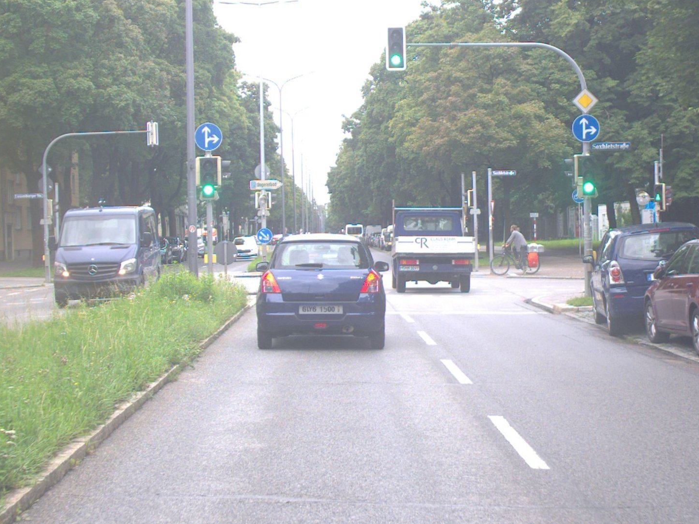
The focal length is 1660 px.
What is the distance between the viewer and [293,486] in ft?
32.6

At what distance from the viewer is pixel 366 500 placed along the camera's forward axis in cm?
940

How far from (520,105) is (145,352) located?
5542 cm

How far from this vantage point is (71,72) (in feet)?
227

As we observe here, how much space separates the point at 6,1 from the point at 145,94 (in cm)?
683

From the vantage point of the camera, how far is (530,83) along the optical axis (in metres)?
71.9

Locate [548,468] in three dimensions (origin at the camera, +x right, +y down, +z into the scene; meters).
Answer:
(1.31, 1.35, 10.96)

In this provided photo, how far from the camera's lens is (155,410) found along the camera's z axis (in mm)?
14169

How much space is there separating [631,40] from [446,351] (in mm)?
56018

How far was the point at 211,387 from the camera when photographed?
16.4 meters

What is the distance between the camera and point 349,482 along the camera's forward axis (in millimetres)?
10114

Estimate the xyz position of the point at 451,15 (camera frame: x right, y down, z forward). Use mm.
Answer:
(4798, -11440, 77807)

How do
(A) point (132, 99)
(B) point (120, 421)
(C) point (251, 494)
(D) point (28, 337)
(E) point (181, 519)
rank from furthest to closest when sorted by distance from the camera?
(A) point (132, 99) → (D) point (28, 337) → (B) point (120, 421) → (C) point (251, 494) → (E) point (181, 519)

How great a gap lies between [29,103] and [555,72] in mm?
22623

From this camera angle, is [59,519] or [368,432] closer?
[59,519]

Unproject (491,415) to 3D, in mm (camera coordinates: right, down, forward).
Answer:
(1186, 1271, 13885)

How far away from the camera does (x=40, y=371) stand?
40.9 ft

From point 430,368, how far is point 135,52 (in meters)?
53.1

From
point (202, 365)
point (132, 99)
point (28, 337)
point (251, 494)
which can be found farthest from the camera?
point (132, 99)

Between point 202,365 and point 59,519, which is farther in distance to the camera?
point 202,365

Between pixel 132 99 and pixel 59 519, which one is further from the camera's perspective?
pixel 132 99

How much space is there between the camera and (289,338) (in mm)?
20990

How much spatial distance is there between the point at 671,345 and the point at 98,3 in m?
50.2
